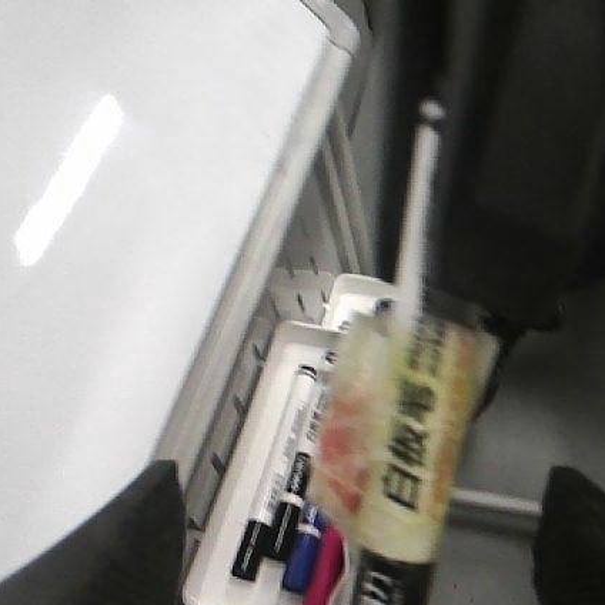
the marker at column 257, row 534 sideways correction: 6.0 cm left
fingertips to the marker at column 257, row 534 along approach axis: 26.0 cm
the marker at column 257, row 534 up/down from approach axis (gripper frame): 20.5 cm down
